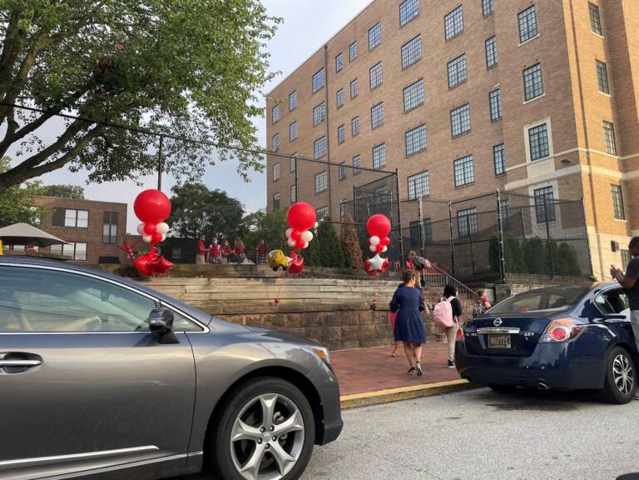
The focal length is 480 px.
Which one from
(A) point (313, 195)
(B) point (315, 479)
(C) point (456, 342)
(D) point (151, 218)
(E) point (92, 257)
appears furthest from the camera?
(A) point (313, 195)

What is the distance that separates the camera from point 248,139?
14000 mm

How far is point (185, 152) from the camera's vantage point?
11.0 m

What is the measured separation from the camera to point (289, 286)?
1071cm

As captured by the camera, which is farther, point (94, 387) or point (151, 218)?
point (151, 218)

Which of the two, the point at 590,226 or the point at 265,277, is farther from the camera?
the point at 590,226

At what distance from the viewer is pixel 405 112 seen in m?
35.9

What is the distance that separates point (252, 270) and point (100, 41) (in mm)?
6856

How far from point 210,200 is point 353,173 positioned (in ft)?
18.9

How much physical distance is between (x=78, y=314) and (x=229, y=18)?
411 inches

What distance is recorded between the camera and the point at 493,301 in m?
16.3

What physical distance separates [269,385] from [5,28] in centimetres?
1183

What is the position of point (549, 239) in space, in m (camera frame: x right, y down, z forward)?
(9.15, -0.02, 19.19)

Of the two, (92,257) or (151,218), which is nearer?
(151,218)

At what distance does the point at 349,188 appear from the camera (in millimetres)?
17281

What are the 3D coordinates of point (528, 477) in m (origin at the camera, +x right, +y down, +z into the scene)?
(1.51, 1.71, 3.48)

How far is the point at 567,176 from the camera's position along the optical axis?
944 inches

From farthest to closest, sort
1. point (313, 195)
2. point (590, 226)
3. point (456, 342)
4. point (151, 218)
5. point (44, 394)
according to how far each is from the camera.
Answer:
point (590, 226)
point (313, 195)
point (151, 218)
point (456, 342)
point (44, 394)

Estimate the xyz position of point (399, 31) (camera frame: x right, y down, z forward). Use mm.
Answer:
(6121, -15888, 36781)

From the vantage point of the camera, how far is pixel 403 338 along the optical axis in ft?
25.3

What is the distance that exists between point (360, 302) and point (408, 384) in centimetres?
443

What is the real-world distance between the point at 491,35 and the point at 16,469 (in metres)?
32.7

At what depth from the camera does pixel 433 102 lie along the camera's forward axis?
33469 mm
